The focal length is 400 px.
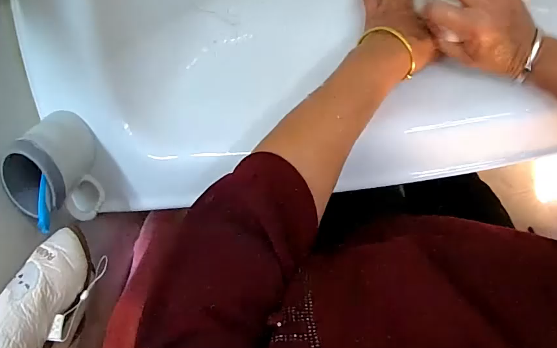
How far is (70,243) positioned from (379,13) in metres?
0.40

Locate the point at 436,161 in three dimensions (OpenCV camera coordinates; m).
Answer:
(0.153, -0.010, 0.371)

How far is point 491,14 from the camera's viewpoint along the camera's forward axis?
0.30 meters

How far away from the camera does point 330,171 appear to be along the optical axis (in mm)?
315

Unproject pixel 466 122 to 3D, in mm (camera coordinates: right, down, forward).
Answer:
(180, -47, 354)

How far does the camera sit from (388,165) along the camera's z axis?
0.39 meters

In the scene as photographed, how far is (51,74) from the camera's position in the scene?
0.39 metres

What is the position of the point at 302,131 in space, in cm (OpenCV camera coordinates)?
(1.9, -3.3, 31.1)

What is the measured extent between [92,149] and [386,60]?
331 mm

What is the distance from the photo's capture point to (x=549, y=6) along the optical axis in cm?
35.7

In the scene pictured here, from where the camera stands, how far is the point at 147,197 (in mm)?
452

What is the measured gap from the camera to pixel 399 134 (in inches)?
14.87

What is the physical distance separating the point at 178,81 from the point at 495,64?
13.87 inches

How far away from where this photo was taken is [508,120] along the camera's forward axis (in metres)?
0.34

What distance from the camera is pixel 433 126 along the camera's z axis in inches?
14.43
